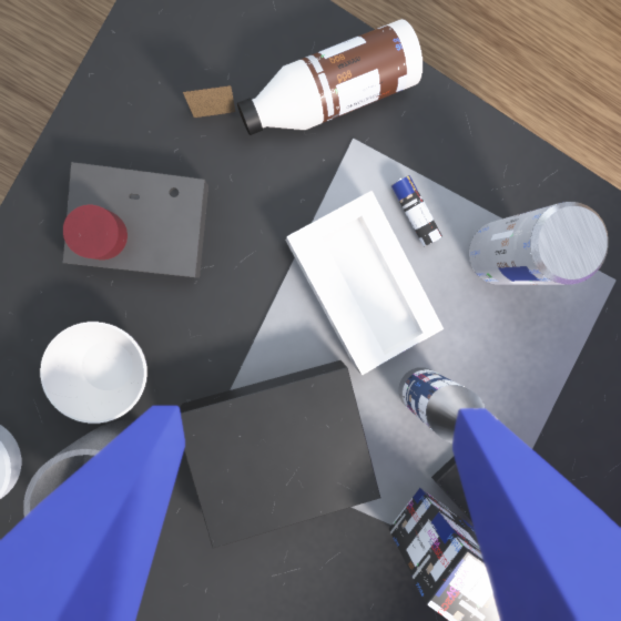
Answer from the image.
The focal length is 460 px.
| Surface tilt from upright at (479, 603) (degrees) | 90 degrees |
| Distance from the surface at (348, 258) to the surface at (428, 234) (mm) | 83 mm |
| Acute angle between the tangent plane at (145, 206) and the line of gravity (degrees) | 90 degrees |
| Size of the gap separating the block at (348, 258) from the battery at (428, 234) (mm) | 27 mm |
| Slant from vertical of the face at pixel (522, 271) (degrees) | 0 degrees |
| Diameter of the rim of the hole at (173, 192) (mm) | 9 mm |
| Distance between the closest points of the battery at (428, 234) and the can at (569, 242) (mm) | 34 mm |
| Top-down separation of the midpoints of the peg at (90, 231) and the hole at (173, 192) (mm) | 76 mm |
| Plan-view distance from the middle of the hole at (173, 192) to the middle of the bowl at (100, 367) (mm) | 179 mm |
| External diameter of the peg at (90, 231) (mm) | 46 mm |
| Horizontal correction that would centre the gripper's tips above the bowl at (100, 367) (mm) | 175 mm |
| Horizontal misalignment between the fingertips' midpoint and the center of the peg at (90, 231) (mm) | 185 mm |
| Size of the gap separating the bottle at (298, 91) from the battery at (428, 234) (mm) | 77 mm |
